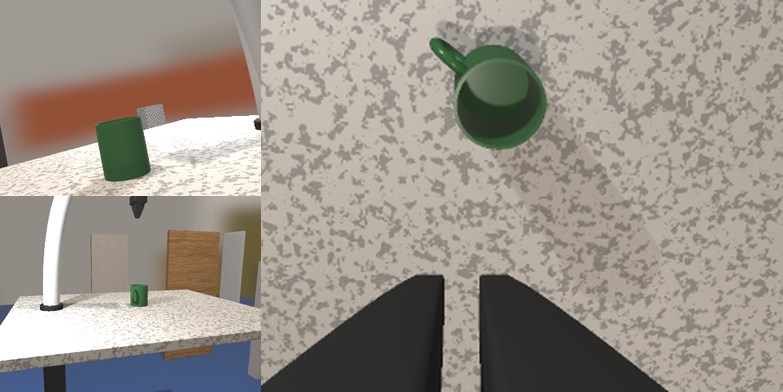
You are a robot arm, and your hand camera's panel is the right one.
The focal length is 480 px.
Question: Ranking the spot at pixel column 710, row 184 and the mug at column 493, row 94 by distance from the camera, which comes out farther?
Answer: the spot at pixel column 710, row 184

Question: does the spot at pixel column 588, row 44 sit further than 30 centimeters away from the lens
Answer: yes

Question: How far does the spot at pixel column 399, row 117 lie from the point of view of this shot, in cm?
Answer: 46.5 centimeters

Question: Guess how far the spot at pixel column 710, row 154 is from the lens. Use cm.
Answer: 52.6 centimeters

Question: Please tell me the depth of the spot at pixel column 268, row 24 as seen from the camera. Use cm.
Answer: 41.1 centimeters

